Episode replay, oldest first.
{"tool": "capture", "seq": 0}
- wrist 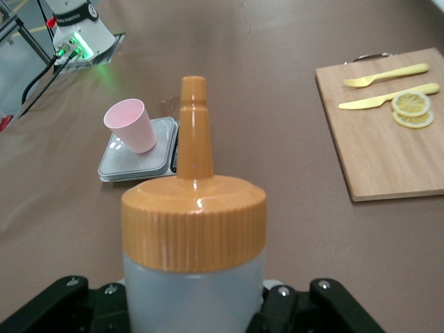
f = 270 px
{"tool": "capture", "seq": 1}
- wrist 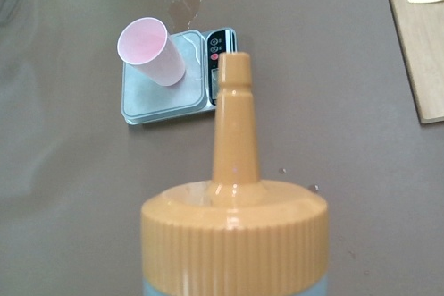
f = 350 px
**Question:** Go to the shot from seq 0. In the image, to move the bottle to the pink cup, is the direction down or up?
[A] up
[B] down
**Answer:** A

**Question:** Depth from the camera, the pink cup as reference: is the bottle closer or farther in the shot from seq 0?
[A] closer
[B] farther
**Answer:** A

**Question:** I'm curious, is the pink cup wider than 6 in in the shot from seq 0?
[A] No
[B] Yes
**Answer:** A

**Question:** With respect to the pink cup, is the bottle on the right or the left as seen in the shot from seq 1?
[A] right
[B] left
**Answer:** A

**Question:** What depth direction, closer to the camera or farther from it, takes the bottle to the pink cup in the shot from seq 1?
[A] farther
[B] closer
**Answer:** A

